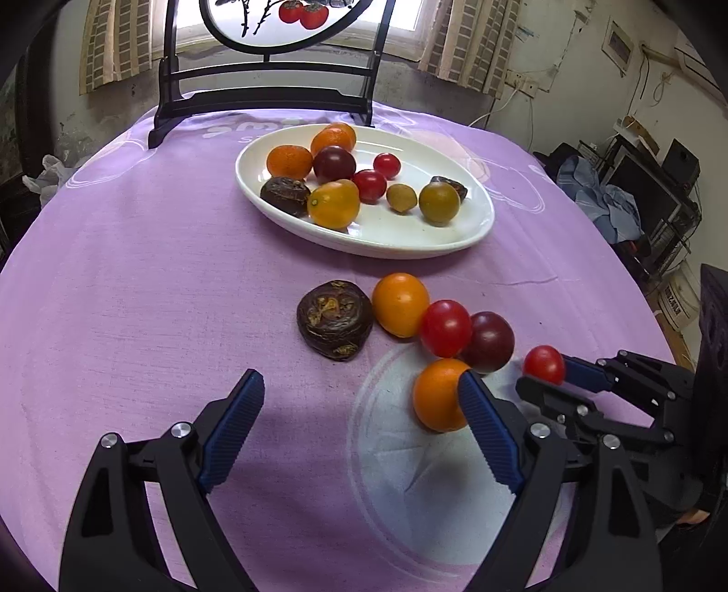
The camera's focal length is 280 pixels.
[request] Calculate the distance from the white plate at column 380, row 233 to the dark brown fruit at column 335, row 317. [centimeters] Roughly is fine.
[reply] The direct distance between the white plate at column 380, row 233 and the dark brown fruit at column 335, row 317 works out to 10 cm.
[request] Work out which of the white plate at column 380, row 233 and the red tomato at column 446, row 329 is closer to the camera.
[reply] Between the white plate at column 380, row 233 and the red tomato at column 446, row 329, the lens is nearest to the red tomato.
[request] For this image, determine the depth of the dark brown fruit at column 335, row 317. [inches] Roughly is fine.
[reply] From where the picture was taken, the dark brown fruit at column 335, row 317 is about 6 in away.
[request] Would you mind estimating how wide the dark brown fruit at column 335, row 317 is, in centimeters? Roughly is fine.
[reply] From the image, the width of the dark brown fruit at column 335, row 317 is estimated at 4 cm.
